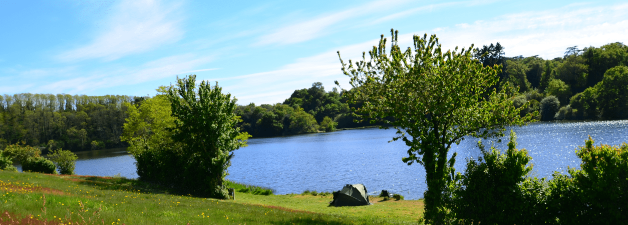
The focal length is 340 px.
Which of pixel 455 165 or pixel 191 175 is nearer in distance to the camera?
pixel 191 175

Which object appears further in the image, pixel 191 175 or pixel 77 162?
pixel 77 162

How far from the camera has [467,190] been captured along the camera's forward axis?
12.2 m

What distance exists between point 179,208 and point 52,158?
4054 cm

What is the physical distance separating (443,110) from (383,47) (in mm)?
3945

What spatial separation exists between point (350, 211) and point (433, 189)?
34.1 ft

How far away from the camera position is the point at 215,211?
553 inches

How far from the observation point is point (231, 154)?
30.0m

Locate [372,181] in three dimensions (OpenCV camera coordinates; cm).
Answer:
(670, 790, 3872)

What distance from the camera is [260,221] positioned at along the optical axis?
41.4 feet

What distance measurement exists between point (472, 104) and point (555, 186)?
477 centimetres

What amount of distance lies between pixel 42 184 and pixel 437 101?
74.3ft

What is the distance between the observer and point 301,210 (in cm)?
1980

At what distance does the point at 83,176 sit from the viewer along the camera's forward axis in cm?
3212

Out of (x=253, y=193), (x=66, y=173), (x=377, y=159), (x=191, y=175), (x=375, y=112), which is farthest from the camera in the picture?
(x=377, y=159)

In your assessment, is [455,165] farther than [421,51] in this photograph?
Yes

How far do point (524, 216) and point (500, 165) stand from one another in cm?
175

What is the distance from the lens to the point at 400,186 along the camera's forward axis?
3500 cm

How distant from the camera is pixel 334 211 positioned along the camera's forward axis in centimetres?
2391

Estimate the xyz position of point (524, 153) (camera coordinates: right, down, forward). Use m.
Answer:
(7.20, 1.39, 11.62)

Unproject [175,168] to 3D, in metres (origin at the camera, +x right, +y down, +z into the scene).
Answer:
(-12.49, 5.06, 30.56)

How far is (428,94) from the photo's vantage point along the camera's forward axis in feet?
48.1

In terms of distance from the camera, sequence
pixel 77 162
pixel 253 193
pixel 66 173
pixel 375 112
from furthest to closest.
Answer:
pixel 77 162 → pixel 66 173 → pixel 253 193 → pixel 375 112
